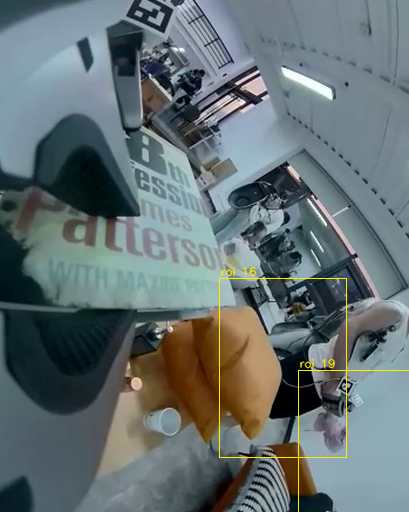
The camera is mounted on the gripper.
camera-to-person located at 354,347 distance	0.60 m
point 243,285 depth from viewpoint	2.54 m
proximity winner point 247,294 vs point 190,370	point 190,370
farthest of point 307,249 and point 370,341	point 307,249
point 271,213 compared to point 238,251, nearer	point 271,213
